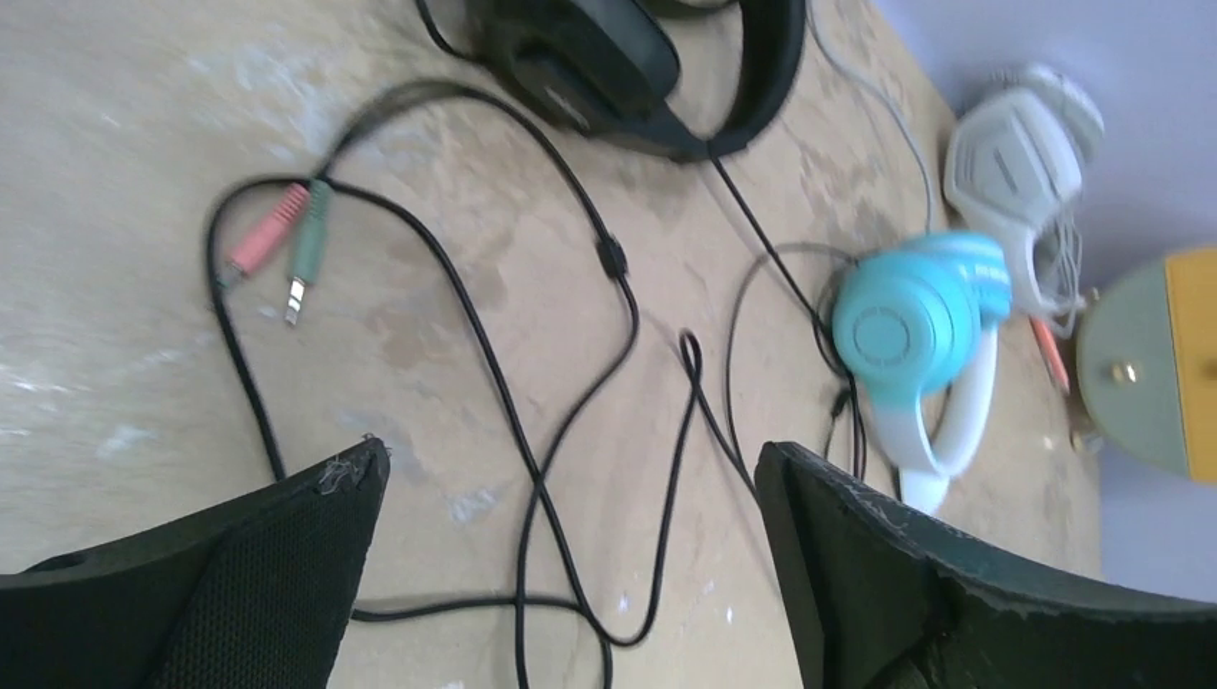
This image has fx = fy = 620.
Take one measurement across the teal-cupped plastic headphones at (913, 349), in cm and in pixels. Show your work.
Physical span ≈ 14.8 cm
Edges: (890, 459), (938, 235)
Span in the image = √((938 − 890)² + (459 − 235)²) = 229 px
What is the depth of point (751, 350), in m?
0.343
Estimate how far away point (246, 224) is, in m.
0.192
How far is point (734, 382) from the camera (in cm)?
33.2
